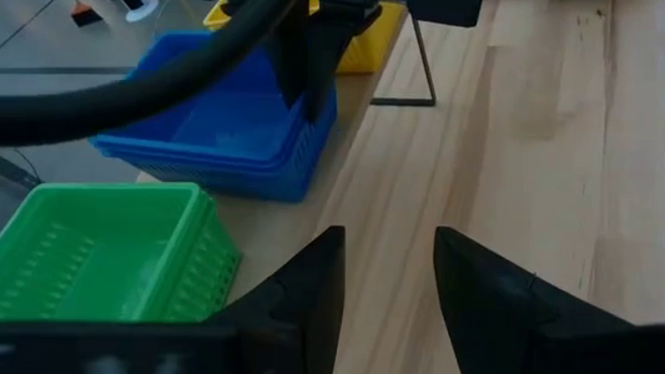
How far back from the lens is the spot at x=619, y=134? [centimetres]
It's roughly 38.6 cm from the lens.
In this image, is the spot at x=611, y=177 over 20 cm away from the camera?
Yes.
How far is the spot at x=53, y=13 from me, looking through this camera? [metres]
Roughly 3.971 m from the viewpoint.
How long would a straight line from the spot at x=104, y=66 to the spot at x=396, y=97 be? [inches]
It comes to 121.2 in.
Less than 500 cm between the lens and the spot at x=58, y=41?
Yes.
